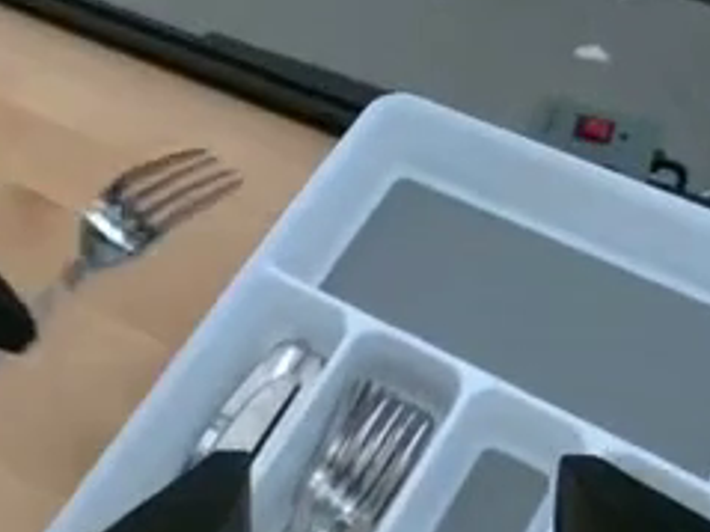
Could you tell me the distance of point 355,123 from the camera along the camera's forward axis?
1.658 feet

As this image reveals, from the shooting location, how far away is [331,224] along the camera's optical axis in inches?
19.73

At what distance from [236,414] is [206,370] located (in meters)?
0.026

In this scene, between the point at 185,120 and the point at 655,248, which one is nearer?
the point at 655,248

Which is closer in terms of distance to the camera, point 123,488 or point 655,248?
point 123,488

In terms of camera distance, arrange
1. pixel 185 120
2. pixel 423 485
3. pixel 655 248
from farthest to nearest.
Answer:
1. pixel 185 120
2. pixel 655 248
3. pixel 423 485

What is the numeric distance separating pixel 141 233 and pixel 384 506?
0.716 ft

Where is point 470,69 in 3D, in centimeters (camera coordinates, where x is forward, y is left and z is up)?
(177.7, -20.6, 35.2)

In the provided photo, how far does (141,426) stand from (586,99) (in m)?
1.425

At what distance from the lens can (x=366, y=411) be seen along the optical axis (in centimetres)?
43.1

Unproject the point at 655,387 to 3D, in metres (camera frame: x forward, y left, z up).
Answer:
(0.461, -0.142, -0.058)

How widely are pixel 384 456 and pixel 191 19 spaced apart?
1.631 m

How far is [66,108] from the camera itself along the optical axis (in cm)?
59.4

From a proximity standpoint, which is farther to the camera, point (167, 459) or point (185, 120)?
point (185, 120)

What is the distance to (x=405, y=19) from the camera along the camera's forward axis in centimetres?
186.0

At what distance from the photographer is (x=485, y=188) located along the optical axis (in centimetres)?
51.7

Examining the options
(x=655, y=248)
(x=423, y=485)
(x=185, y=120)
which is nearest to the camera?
(x=423, y=485)

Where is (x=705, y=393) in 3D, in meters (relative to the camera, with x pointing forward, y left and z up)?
(0.457, -0.164, -0.061)

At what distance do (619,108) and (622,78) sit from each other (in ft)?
0.223

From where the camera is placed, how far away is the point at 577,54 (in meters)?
1.771

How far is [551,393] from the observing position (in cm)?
46.2

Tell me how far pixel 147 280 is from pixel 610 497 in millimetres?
451

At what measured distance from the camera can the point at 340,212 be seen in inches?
19.85
